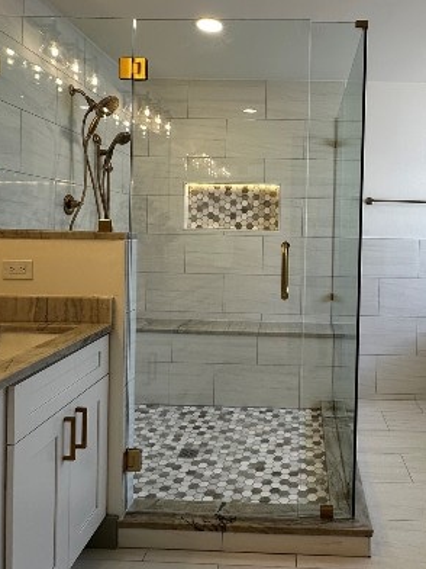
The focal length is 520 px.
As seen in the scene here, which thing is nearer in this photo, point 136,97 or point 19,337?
point 19,337

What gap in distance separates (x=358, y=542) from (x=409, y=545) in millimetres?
249

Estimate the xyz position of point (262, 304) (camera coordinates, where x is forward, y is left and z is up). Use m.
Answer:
(3.39, -0.34, -0.12)

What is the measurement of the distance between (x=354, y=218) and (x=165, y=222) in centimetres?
117

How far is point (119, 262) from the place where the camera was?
233 cm

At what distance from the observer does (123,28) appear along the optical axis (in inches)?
113

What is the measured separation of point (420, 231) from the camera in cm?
399

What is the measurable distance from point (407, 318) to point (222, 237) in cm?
178

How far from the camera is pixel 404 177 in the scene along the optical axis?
3.98 metres

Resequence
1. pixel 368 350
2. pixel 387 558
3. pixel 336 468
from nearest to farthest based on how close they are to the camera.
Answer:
pixel 387 558, pixel 336 468, pixel 368 350

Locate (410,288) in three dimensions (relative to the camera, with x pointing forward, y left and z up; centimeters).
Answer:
(404, -161, -3)

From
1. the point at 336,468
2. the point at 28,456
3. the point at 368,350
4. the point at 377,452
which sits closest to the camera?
the point at 28,456

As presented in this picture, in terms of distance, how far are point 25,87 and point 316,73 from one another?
62.6 inches

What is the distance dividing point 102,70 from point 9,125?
2.26ft

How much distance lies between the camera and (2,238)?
243 cm

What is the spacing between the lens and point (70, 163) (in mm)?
3106

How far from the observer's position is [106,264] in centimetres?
234

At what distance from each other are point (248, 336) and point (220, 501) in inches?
44.5

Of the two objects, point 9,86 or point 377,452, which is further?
point 377,452

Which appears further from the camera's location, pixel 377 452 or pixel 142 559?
pixel 377 452

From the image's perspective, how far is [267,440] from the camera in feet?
10.4

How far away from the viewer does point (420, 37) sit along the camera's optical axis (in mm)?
2914

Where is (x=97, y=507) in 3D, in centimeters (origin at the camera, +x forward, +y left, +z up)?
(228, 44, -88)
